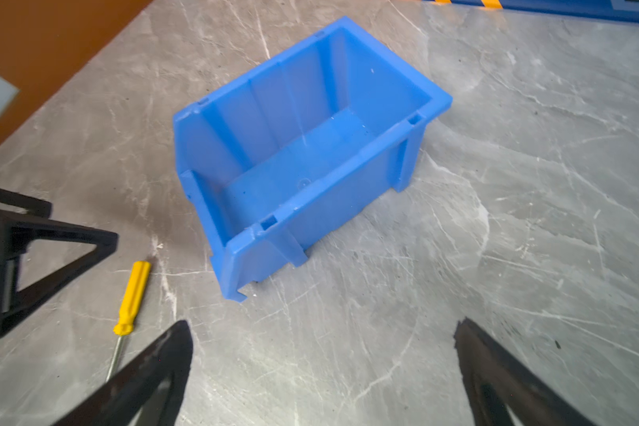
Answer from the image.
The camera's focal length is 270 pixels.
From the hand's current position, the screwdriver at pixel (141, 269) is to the left.
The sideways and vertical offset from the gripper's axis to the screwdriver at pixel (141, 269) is 20cm left and 13cm down.
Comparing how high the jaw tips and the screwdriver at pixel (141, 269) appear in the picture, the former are lower.
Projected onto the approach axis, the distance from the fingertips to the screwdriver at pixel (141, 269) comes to 16cm.
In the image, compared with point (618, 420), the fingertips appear higher.
